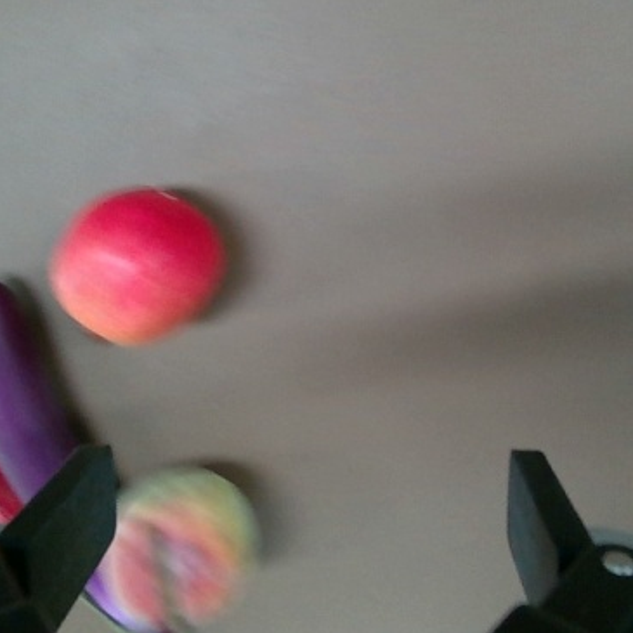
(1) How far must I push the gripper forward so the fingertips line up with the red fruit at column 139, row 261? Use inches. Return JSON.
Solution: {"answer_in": 6.4}
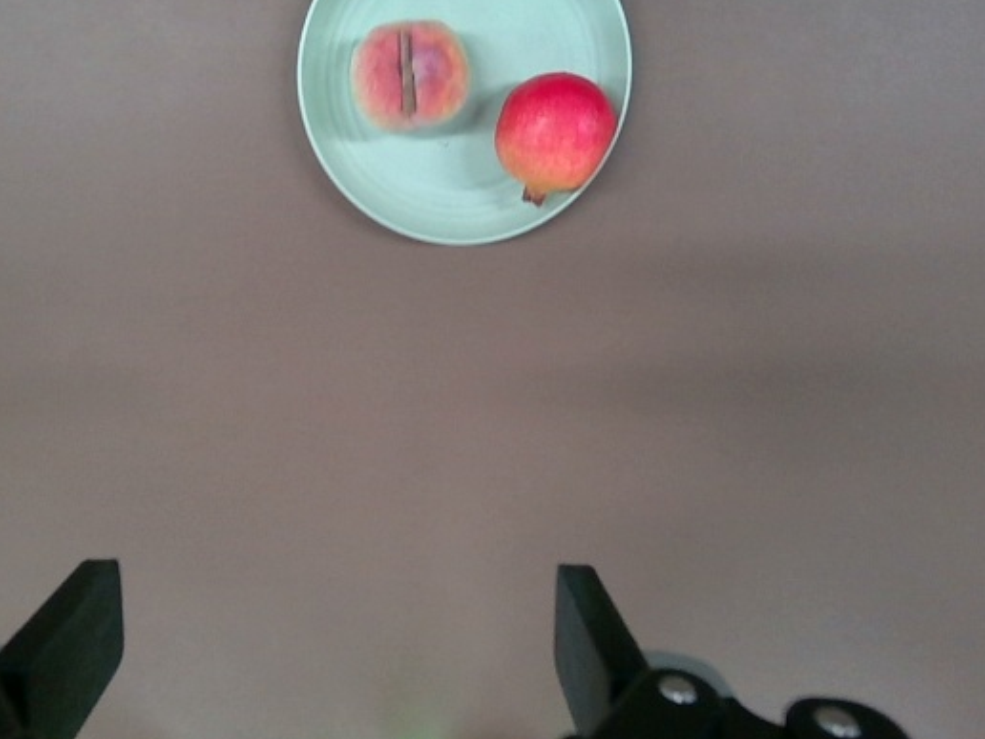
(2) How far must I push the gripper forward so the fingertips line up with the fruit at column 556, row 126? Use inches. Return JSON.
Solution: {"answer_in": 12.4}
